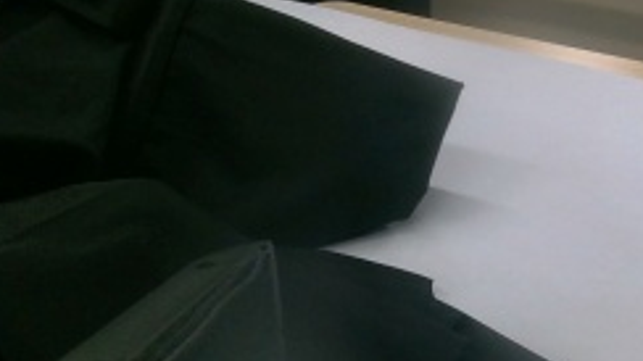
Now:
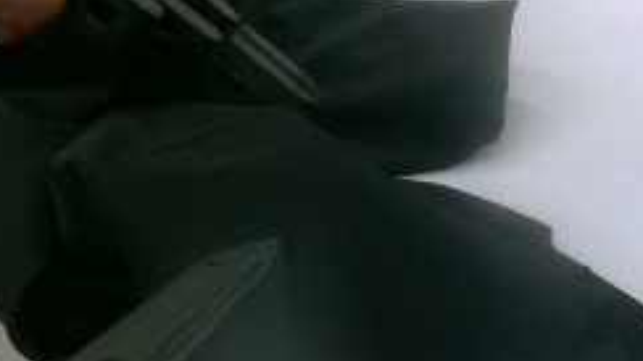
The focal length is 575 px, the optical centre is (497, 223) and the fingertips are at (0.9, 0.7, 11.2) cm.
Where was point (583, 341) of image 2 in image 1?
out of view
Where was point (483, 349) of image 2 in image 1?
out of view
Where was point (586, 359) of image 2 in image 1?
out of view
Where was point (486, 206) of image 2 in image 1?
[366, 266]
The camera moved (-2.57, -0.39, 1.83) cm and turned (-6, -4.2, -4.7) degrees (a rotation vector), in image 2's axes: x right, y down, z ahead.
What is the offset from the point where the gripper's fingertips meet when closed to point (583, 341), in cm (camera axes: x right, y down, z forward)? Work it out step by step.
In image 1: out of view, so can't triangulate
Estimated depth ≈ 15.9 cm
Right of the camera = (x − centre x) × depth ÷ focal length = (583 − 497) × 15.9 ÷ 575 = 2.4 cm
Down from the camera = (y − centre y) × depth ÷ focal length = (341 − 223) × 15.9 ÷ 575 = 3.3 cm
Offset = (right, down, depth) − fingertips = (2.4, 3.3, 15.9) − (0.9, 0.7, 11.2) = (1.5, 2.6, 4.7) cm
Between the fingers? no
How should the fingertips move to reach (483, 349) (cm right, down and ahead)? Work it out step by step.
In image 1: out of view, so can't triangulate
Estimated depth ≈ 15.0 cm
Right of the camera = (x − centre x) × depth ÷ focal length = (483 − 497) × 15.0 ÷ 575 = -0.4 cm
Down from the camera = (y − centre y) × depth ÷ focal length = (349 − 223) × 15.0 ÷ 575 = 3.3 cm
Offset = (right, down, depth) − fingertips = (-0.4, 3.3, 15.0) − (0.9, 0.7, 11.2) = (-1.3, 2.6, 3.8) cm
Between the fingers? no
